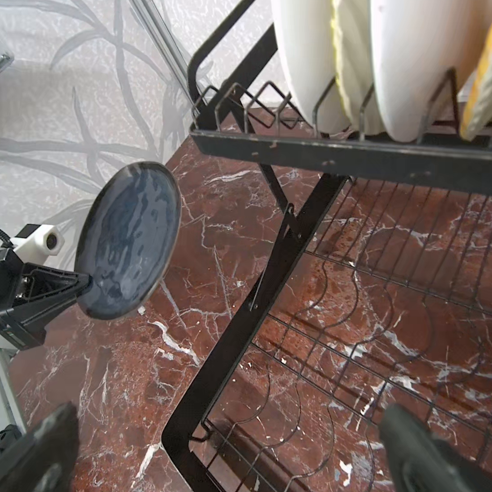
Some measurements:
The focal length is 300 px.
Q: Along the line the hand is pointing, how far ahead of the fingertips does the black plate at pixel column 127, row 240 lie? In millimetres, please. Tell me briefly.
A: About 256 mm along the axis.
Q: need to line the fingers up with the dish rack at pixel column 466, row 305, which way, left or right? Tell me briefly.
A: Easy: right.
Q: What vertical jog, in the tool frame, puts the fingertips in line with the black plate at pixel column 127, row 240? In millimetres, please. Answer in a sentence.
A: The gripper should go 68 mm down.
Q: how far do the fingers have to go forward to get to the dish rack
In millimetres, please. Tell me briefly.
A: Roughly 177 mm.
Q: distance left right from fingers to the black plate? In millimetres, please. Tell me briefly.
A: 119 mm to the left, roughly.
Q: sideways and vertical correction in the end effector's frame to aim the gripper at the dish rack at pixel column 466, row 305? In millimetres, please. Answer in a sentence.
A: Move 230 mm to the right and 94 mm down.
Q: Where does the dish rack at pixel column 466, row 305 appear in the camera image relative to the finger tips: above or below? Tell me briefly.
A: The dish rack at pixel column 466, row 305 appears above the finger tips in the camera image.
